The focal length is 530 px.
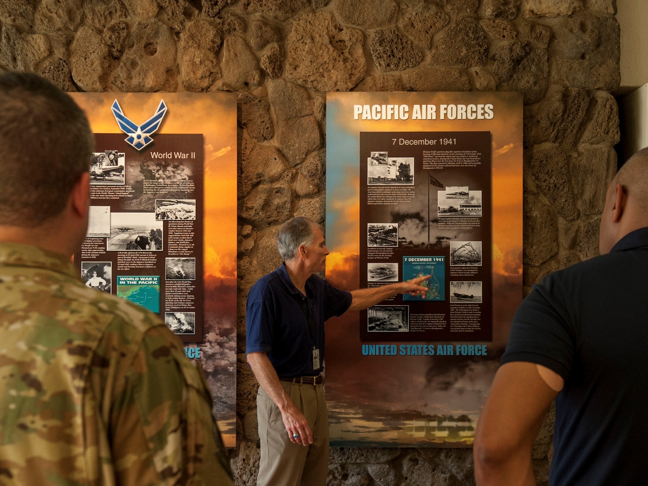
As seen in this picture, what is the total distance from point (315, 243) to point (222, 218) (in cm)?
76

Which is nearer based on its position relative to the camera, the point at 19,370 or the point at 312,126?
the point at 19,370

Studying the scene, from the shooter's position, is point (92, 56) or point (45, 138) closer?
point (45, 138)

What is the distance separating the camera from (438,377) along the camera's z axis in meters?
3.37

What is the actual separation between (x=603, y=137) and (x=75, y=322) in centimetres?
350

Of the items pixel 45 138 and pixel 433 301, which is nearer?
pixel 45 138

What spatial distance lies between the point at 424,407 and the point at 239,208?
5.70 ft

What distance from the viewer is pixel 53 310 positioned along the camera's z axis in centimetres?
82

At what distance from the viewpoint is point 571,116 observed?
342 cm

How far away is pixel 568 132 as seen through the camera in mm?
3435

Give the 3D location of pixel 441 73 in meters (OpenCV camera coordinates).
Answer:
(0.76, -1.10, 3.45)

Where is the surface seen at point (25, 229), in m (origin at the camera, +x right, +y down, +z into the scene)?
(-0.49, -0.02, 0.88)

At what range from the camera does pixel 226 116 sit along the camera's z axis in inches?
135

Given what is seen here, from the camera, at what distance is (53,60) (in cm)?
353

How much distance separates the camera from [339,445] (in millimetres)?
3361

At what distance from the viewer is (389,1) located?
3482 mm

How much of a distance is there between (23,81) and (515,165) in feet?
9.96

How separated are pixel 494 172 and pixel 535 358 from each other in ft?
7.91

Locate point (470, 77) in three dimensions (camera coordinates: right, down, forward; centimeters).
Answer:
(95, -107, 346)

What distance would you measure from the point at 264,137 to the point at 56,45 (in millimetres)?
1522

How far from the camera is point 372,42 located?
3.47 meters
